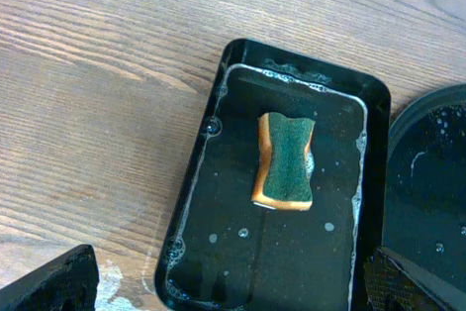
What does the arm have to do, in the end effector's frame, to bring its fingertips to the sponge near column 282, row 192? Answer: 46 mm to the right, 94 mm down, 178 mm forward.
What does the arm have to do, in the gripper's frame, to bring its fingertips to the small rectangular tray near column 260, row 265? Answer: 26 mm to the right, 155 mm down, 148 mm forward.
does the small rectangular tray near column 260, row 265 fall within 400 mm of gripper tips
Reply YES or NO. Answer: YES.
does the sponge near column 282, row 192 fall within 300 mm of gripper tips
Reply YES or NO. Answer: YES.
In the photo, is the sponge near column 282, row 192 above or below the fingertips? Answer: Above.
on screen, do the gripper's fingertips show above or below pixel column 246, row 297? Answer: Above.
